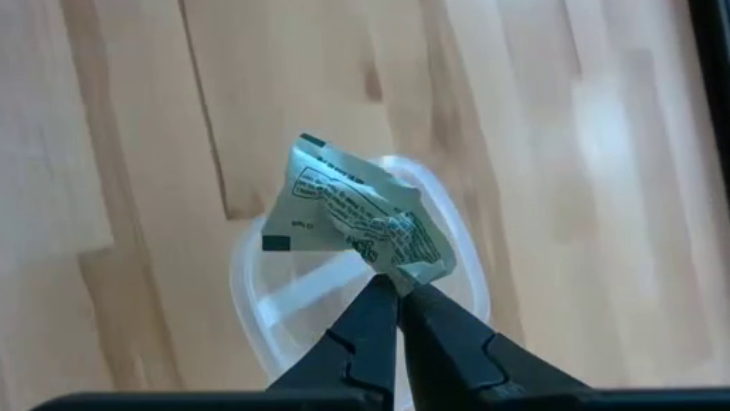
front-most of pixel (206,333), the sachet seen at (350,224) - the sachet seen at (350,224)
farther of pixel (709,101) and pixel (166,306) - pixel (709,101)
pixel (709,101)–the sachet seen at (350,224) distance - 36.3 cm
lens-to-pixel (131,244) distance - 18.1 cm
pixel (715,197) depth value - 33.9 cm
